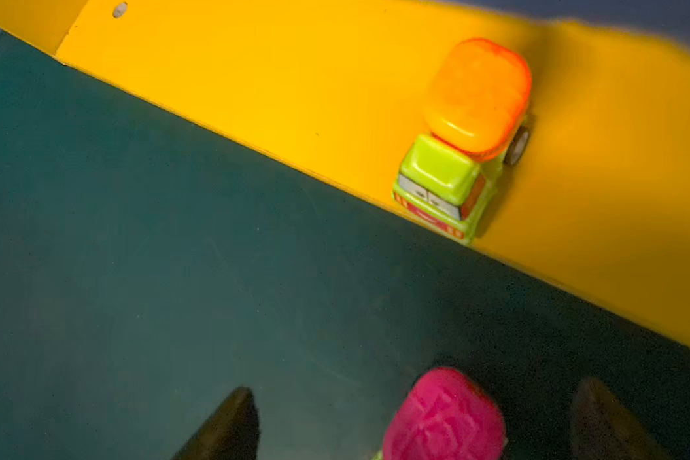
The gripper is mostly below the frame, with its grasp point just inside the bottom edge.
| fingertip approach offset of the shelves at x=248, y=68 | 133 millimeters |
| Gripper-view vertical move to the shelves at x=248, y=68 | up |
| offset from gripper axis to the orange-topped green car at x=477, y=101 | 20 millimeters right, then 48 millimeters up |
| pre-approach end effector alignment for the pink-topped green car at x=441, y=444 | 9 millimeters right, then 14 millimeters down |
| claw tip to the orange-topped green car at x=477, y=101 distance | 75 millimeters |
